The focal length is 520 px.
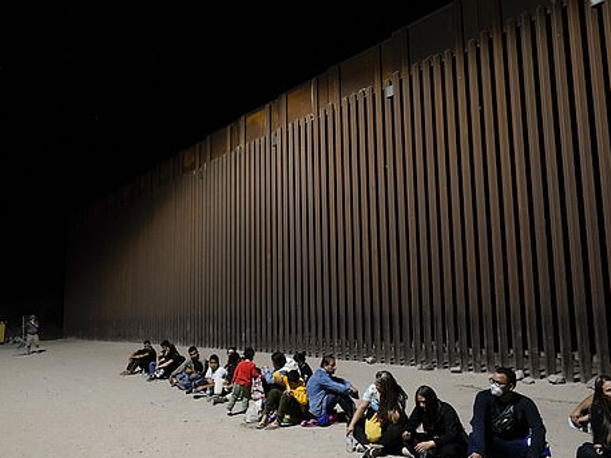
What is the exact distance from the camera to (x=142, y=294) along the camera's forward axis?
59.3 feet

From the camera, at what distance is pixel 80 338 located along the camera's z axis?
22.5 metres

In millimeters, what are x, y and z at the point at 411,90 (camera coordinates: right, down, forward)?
(1875, -2457, 9108)

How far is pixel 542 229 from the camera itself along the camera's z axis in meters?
6.69

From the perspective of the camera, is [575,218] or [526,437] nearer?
[526,437]

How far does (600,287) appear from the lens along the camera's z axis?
590cm

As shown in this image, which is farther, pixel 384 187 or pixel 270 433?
pixel 384 187

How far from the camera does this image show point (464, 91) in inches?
316

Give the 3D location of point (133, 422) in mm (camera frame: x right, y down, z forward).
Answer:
(-2098, 2376, 6477)

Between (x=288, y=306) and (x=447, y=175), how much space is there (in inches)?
195

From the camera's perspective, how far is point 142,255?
60.1ft

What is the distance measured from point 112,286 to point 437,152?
1561cm

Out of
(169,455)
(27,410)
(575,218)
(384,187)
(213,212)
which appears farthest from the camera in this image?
(213,212)

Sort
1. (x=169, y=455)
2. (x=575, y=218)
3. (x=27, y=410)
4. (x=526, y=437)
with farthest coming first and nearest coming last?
(x=27, y=410), (x=575, y=218), (x=169, y=455), (x=526, y=437)

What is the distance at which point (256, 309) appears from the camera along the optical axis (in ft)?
41.3

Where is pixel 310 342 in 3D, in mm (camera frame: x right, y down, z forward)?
(120, 2343, 10634)

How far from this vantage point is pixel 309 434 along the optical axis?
5498 millimetres

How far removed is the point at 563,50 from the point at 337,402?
5.42 meters

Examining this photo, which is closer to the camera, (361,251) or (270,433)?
(270,433)

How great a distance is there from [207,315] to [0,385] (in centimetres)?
533

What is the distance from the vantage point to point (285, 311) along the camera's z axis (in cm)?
1158

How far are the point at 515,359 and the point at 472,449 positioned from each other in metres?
3.35

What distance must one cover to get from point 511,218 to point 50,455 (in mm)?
6164
